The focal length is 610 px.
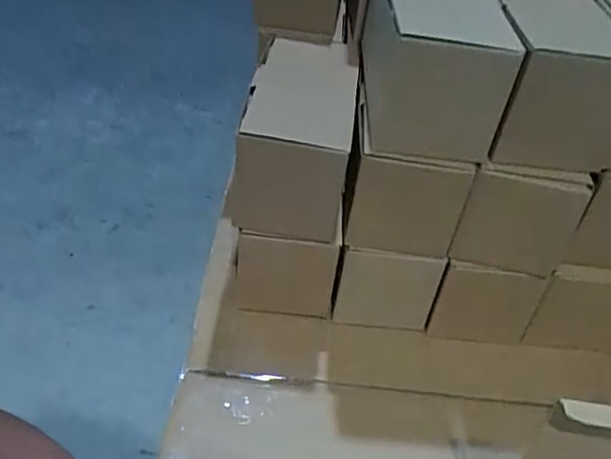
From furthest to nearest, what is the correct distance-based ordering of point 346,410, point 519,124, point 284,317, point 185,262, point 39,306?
point 185,262 > point 39,306 > point 284,317 > point 346,410 > point 519,124

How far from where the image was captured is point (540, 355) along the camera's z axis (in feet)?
1.926

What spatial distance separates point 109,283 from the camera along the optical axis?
5.454 ft

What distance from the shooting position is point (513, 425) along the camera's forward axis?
0.534 meters

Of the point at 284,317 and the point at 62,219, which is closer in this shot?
the point at 284,317

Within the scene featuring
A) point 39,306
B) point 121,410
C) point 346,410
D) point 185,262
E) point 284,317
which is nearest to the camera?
point 346,410

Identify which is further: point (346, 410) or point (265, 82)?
point (265, 82)

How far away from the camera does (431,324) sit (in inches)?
23.37

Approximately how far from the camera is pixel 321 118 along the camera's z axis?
0.661 m

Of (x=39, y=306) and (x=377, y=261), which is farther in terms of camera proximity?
(x=39, y=306)

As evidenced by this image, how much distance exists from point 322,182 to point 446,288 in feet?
0.528

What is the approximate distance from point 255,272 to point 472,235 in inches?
7.82

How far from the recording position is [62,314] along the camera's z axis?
1.561 metres

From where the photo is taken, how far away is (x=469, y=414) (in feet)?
1.755

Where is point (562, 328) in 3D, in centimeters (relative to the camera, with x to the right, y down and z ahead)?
(24.4, 9.4, 57.5)

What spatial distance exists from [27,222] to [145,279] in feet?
1.419

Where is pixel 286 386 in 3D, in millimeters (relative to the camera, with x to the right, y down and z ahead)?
(-17, 136, 525)

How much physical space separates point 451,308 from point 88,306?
1220 millimetres

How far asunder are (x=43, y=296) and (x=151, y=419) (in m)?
0.498

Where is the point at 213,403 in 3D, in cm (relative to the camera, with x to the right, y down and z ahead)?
(-7.6, 14.5, 50.6)

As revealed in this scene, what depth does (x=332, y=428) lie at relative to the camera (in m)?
0.503

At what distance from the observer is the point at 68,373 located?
56.61 inches

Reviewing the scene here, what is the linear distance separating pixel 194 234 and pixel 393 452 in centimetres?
147.2
